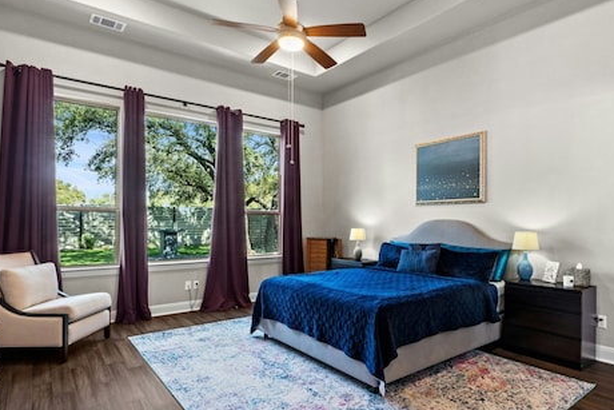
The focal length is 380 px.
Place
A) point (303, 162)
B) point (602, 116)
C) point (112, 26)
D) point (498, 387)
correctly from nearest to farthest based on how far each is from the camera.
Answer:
point (498, 387)
point (602, 116)
point (112, 26)
point (303, 162)

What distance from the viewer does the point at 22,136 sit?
172 inches

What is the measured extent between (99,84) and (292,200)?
290 cm

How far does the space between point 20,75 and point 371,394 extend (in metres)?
4.69

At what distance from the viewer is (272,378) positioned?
9.70 ft

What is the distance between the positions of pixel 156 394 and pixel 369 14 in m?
4.51

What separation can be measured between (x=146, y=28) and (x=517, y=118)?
168 inches

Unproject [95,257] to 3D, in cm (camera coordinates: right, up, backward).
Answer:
(-254, -65, -490)

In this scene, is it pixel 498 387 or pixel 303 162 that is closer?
pixel 498 387

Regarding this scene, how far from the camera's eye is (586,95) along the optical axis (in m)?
3.40

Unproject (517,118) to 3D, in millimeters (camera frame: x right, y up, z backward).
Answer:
(2235, 912, -3942)

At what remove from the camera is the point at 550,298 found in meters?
3.12

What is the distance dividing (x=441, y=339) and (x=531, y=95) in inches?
106

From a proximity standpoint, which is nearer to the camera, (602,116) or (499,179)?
(602,116)

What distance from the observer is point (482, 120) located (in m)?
4.29

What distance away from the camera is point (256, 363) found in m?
3.28

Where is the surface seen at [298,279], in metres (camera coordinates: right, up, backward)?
(-0.07, -0.74, -3.73)

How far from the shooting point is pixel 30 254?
418cm

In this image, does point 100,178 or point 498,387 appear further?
point 100,178

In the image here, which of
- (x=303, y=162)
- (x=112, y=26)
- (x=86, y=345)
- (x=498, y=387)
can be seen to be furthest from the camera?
(x=303, y=162)

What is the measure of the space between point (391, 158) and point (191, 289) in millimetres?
3349

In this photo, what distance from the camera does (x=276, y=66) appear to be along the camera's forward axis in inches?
224

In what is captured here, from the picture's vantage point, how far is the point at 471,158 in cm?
435
